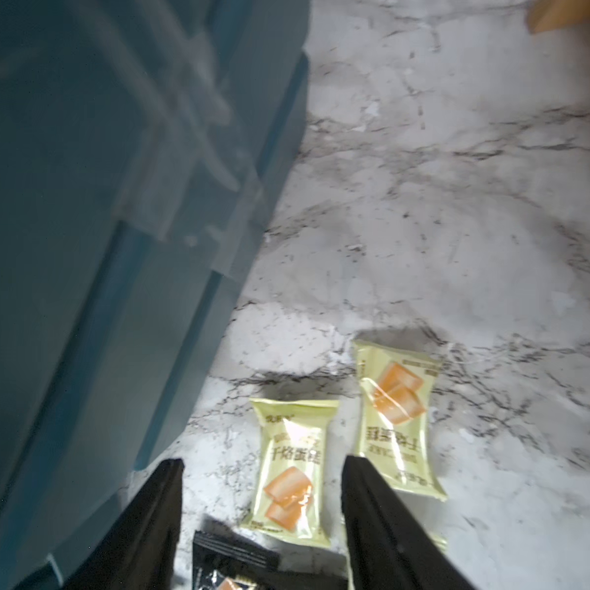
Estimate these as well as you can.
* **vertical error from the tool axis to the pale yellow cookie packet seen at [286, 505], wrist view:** 4.1 inches down
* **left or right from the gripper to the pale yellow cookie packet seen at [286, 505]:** right
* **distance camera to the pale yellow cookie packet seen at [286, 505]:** 7.7 inches
